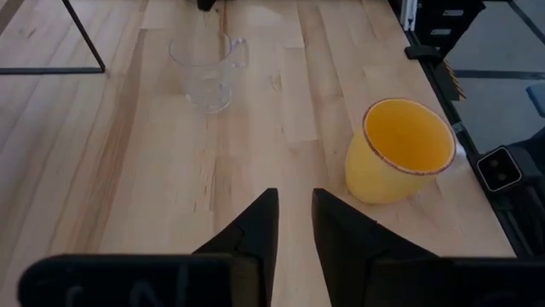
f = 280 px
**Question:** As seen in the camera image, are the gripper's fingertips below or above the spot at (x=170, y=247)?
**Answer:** above

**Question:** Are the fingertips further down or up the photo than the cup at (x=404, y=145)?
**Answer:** down

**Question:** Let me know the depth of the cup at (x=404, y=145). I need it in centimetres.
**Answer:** 30.5 cm

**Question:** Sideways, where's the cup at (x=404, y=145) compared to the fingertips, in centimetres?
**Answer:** right 13.3 cm

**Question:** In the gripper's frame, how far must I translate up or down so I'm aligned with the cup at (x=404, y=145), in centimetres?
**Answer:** down 3.7 cm

